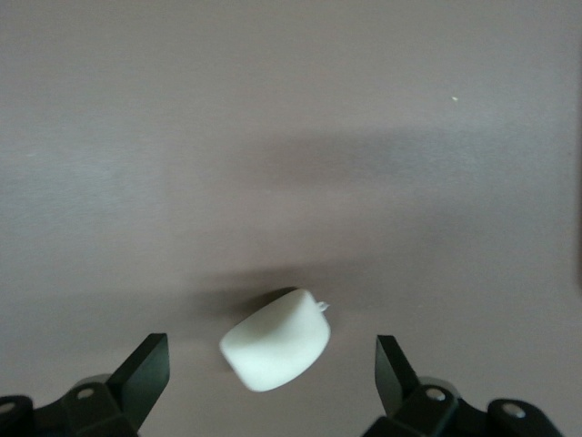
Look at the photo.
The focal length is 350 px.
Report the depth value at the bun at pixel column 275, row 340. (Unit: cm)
Roughly 19.4 centimeters from the viewpoint.
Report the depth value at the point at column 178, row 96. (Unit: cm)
Roughly 20.7 centimeters from the viewpoint.
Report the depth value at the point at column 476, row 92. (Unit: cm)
Roughly 23.0 centimeters from the viewpoint.
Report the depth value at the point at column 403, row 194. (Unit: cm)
Roughly 23.2 centimeters from the viewpoint.
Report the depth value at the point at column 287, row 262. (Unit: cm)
Roughly 22.8 centimeters from the viewpoint.
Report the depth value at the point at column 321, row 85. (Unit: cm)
Roughly 21.7 centimeters from the viewpoint.
